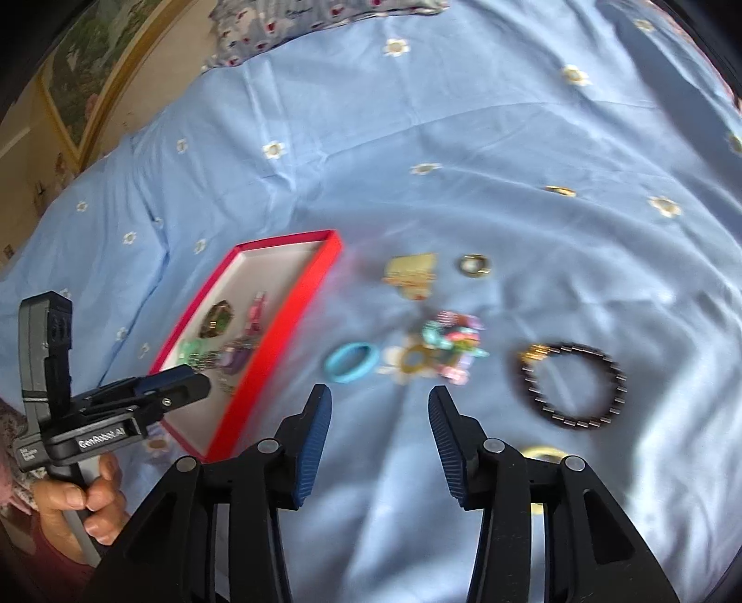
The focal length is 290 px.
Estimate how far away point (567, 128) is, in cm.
28.3
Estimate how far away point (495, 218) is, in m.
0.248
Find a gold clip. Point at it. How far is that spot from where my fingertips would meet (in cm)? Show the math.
Where the fingertips would meet: pixel (379, 396), depth ≈ 12.9 cm
Gold clip: pixel (413, 273), depth ≈ 22.4 cm
Forward = object depth - fingertip depth = 22.4 - 12.9 = 9.5 cm
Right of the fingertips ≈ 2.8 cm
Down from the fingertips ≈ -7.2 cm
Distance = √(forward² + right² + down²) = √(9.5² + 2.8² + (-7.2)²) = 12.2 cm
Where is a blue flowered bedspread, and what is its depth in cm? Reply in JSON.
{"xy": [463, 138], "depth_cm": 36.3}
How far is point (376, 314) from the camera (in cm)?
24.7
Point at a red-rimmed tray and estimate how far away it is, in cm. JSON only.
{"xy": [296, 319], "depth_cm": 27.9}
